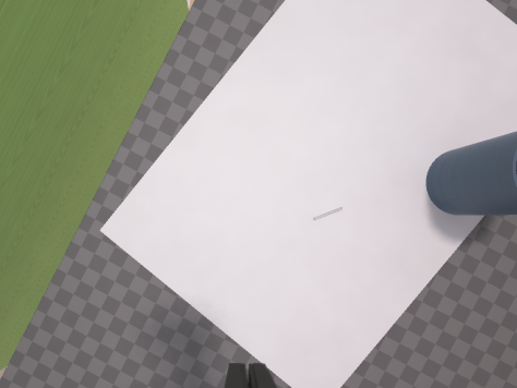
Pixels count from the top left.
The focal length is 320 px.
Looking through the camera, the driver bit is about 0.385 m away.
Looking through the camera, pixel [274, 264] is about 0.390 m away.
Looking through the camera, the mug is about 0.288 m away.
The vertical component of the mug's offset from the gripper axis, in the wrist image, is 0.043 m up.
